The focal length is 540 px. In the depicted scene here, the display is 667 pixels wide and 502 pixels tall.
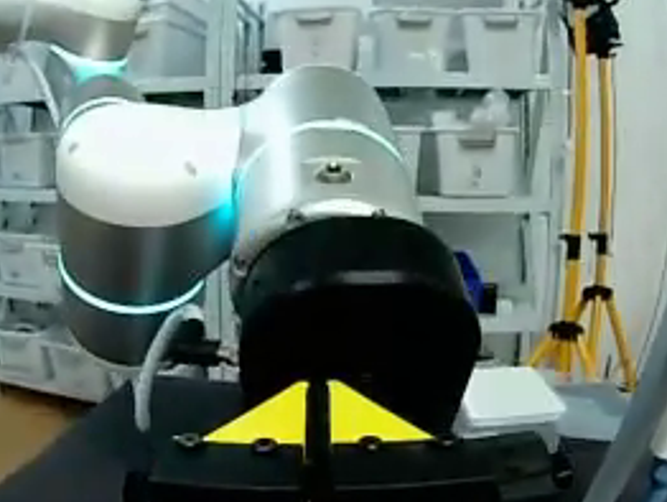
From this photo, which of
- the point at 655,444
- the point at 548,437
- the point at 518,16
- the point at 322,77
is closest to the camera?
the point at 655,444

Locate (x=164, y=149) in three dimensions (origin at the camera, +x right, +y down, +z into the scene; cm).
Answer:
(-8.9, -5.3, 26.9)

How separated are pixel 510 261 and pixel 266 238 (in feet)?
7.19

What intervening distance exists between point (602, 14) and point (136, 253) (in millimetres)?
1885

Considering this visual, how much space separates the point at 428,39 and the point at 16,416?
2.23 metres

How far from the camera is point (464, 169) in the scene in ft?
5.60

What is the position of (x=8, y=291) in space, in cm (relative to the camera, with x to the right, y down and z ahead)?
(-138.6, 20.8, 200.5)

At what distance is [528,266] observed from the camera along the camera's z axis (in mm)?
2175

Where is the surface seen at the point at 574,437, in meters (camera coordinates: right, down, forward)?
(0.246, 0.197, 0.493)

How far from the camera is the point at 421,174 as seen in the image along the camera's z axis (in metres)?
1.81

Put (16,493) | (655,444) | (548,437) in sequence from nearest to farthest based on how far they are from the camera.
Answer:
(655,444)
(16,493)
(548,437)

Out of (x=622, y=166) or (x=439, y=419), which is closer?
(x=439, y=419)

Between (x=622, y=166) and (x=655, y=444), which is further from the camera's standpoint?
(x=622, y=166)

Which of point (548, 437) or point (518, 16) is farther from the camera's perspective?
point (518, 16)

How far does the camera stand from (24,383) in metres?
2.07

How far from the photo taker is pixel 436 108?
212.7 centimetres

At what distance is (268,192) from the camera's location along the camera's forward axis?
0.801 feet

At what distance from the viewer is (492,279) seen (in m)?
2.29

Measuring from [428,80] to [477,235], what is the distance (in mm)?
809

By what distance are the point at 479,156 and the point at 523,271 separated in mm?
761

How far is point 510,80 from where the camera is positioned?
169.9 cm

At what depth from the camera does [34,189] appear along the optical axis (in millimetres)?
1952

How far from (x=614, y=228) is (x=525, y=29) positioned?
107.7cm
